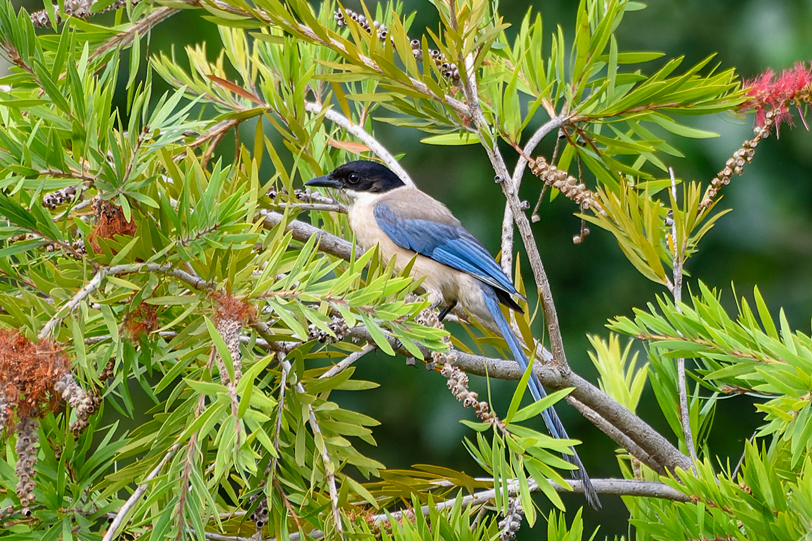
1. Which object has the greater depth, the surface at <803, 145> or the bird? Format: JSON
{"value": "surface at <803, 145>"}
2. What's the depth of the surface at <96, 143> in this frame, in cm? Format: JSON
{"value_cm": 64.6}
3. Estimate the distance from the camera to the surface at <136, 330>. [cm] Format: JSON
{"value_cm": 66.1}
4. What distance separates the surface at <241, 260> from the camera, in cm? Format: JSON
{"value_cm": 66.1}
